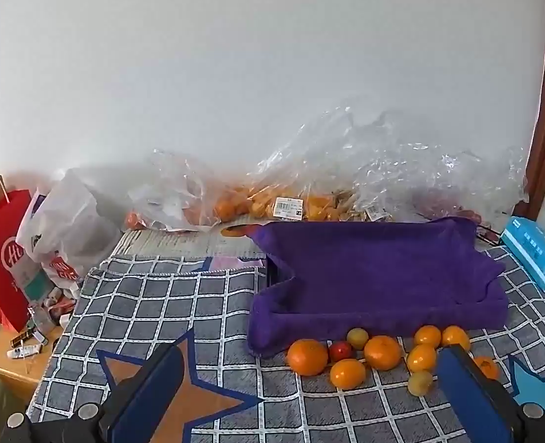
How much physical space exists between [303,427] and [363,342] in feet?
0.384

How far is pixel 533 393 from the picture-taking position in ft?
0.674

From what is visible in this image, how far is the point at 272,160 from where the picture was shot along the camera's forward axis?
556mm

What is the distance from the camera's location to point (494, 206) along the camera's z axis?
54.6 cm

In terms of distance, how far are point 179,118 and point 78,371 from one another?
0.486 m

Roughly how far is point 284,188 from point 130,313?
34.1cm

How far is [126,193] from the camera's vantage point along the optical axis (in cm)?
64.8

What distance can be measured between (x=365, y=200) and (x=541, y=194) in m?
0.529

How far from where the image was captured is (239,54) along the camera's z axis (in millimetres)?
519

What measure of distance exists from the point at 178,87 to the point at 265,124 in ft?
0.636

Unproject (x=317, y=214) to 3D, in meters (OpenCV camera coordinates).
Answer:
(0.078, -0.013, 0.530)

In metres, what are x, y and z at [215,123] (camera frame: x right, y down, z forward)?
(-0.117, -0.197, 0.582)

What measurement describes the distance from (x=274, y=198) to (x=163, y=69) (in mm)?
351

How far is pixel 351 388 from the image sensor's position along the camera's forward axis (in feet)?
0.852

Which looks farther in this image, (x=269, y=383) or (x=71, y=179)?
(x=71, y=179)

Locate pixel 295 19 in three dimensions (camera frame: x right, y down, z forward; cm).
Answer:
(2.9, -38.6, 48.5)

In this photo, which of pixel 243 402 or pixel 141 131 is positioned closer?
pixel 243 402

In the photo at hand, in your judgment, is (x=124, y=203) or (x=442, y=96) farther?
(x=124, y=203)

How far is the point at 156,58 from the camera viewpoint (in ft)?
1.700

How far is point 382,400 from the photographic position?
0.246 metres

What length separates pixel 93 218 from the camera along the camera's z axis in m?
0.552

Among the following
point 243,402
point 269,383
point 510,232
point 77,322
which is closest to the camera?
point 243,402

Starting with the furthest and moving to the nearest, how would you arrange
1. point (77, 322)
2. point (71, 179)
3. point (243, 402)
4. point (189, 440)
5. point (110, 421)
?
point (71, 179), point (77, 322), point (243, 402), point (189, 440), point (110, 421)
